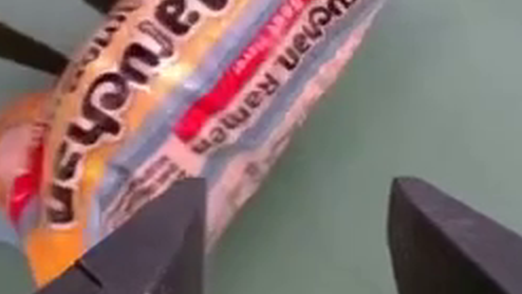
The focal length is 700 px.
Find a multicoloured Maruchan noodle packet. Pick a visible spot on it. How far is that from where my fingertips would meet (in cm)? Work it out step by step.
Where the fingertips would meet: pixel (316, 221), depth ≈ 10.9 cm
Multicoloured Maruchan noodle packet: pixel (216, 56), depth ≈ 16.2 cm
Forward = object depth - fingertip depth = 16.2 - 10.9 = 5.3 cm
Right of the fingertips ≈ -1.8 cm
Down from the fingertips ≈ -3.0 cm
Straight-line distance = √(forward² + right² + down²) = √(5.3² + (-1.8)² + (-3.0)²) = 6.4 cm
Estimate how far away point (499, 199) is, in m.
0.19
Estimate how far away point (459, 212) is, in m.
0.09
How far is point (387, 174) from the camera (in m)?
0.20
